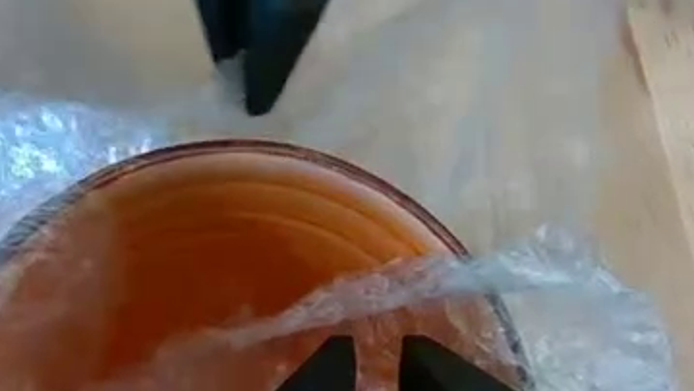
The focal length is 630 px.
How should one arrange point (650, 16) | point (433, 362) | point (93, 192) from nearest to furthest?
point (433, 362) → point (93, 192) → point (650, 16)

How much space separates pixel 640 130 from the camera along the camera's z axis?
0.295 m

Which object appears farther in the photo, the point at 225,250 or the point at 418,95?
the point at 418,95

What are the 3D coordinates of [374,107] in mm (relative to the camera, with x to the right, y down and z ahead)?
(11, -36, 266)

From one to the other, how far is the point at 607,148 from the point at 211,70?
17.5 cm

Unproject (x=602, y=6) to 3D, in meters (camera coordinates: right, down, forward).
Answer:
(0.131, -0.097, 0.338)

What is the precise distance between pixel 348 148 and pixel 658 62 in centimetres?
17.7

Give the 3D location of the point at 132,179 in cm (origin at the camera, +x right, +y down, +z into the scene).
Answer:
(-4.1, -0.3, 12.0)

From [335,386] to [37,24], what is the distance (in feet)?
0.741

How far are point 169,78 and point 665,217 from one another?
21.4cm

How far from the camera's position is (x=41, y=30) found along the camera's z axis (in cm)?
24.7

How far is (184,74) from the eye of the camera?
0.827ft

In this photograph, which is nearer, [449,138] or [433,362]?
[433,362]

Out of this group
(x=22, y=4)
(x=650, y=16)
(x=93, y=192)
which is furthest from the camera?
(x=650, y=16)

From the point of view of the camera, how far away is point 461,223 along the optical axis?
24.4cm

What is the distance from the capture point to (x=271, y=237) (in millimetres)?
132

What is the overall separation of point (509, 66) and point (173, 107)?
15.4 cm

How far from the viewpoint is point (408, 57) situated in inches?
11.25

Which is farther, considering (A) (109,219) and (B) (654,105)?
(B) (654,105)

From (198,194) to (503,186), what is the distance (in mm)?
163

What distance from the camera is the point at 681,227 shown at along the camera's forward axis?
270 millimetres

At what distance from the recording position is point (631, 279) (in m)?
0.248

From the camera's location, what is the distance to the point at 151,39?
257mm
